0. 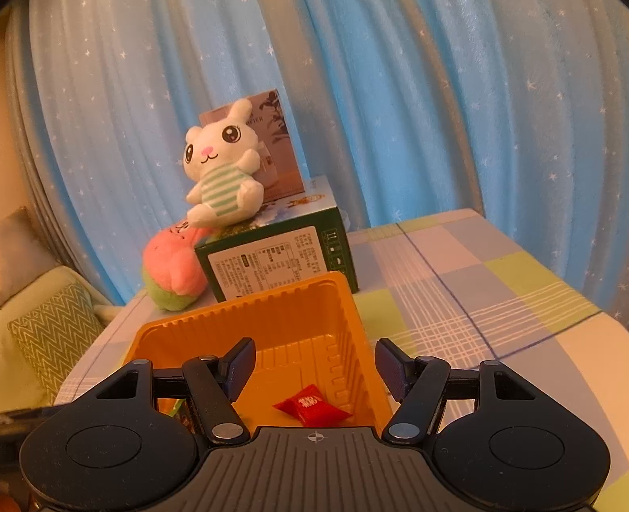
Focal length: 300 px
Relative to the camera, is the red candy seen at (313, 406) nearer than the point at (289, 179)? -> yes
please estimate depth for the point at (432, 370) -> 3.2 inches
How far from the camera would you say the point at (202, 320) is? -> 13.1 inches
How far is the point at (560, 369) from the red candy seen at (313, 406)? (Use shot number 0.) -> 9.4 inches
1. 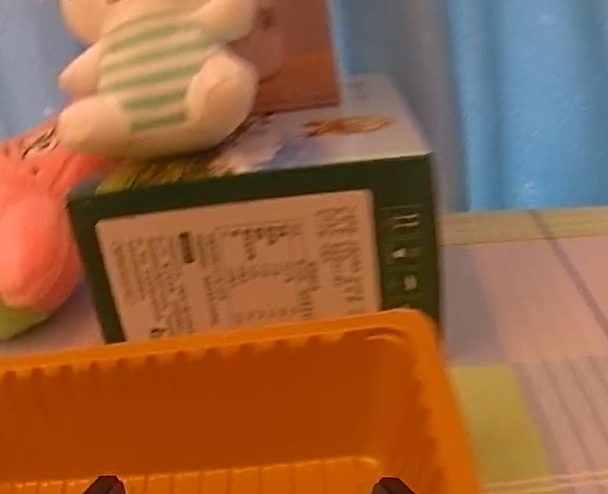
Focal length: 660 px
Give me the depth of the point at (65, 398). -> 12.0 inches
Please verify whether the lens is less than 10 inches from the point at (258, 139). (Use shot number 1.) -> no
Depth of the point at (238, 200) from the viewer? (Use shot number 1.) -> 13.9 inches
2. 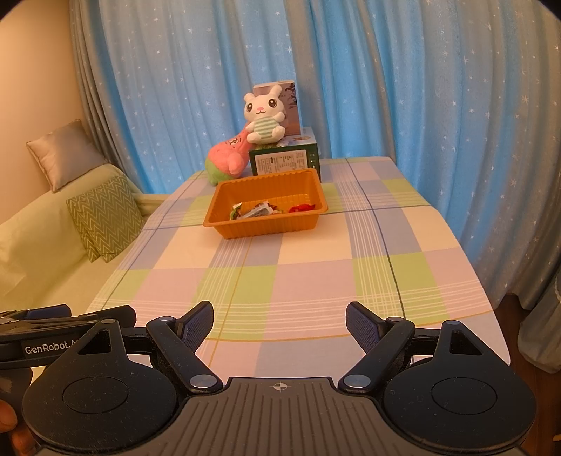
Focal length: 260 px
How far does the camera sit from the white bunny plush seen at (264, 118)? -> 28.1 inches
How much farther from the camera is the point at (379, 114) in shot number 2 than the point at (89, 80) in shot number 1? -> 18.3 inches
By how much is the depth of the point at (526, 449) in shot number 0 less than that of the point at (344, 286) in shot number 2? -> 15.7 inches
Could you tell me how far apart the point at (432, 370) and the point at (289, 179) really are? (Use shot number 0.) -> 17.2 inches
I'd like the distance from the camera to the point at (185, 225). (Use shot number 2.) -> 27.1 inches
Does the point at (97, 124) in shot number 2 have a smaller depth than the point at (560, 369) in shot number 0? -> no
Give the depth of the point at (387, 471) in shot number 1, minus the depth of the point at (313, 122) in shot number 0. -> -10.4 inches
